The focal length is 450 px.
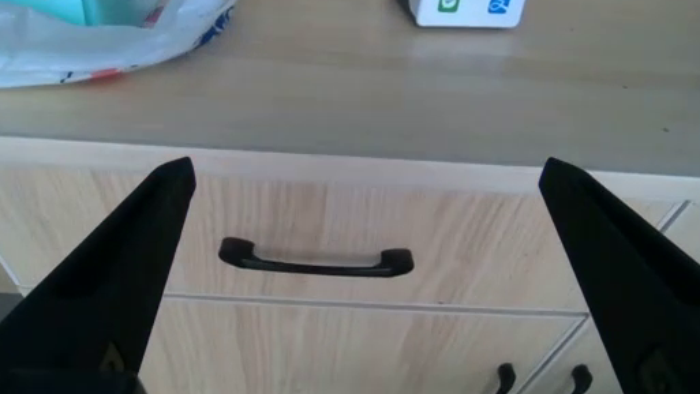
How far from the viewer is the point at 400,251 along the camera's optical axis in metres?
0.308

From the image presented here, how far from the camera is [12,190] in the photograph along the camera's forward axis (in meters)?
0.266

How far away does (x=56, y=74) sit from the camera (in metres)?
0.246

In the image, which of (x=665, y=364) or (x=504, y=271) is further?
(x=504, y=271)

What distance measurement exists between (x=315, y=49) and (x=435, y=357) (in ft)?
0.950

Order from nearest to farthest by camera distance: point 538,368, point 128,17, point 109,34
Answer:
point 109,34 → point 128,17 → point 538,368

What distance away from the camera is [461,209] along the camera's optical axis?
28.2 cm

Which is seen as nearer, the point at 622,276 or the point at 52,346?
the point at 52,346

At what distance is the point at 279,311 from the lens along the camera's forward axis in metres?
0.356

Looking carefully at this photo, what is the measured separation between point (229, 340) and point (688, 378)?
14.26 inches

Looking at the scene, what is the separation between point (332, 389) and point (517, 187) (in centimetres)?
29.4

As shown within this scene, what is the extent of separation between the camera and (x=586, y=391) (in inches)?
17.34

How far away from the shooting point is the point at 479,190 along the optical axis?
26.6 cm

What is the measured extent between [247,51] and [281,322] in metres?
0.215

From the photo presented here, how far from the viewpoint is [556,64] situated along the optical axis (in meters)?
0.345

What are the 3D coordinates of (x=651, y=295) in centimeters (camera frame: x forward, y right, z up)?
(8.6, 5.7, -1.9)

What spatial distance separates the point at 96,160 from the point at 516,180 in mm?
239

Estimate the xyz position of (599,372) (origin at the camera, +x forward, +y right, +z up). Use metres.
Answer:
(0.450, 0.247, -0.174)

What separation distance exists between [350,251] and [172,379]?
0.264 metres

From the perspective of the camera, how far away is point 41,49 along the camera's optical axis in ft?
0.750

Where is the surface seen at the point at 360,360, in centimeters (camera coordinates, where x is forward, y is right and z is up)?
(41.2, 1.0, -15.1)

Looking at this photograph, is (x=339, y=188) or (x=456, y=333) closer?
(x=339, y=188)

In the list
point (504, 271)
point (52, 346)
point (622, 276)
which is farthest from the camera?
point (504, 271)
